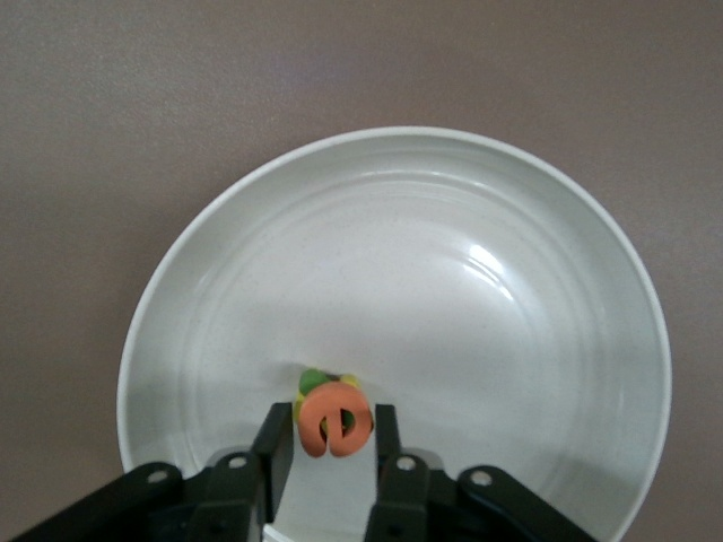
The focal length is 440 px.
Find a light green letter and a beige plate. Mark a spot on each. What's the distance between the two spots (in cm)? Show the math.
Light green letter: at (318, 381), depth ≈ 16.2 cm
Beige plate: at (452, 226), depth ≈ 16.9 cm
Offset in the image plane ≈ 7.8 cm
Depth offset = 16.9 - 16.2 = 0.7 cm
Straight-line distance = √(offset in the image plane² + depth offset²) = √(7.8² + 0.7²) = 7.8 cm
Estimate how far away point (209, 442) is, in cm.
16.9
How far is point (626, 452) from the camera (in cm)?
17.0
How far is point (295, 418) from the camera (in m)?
0.16
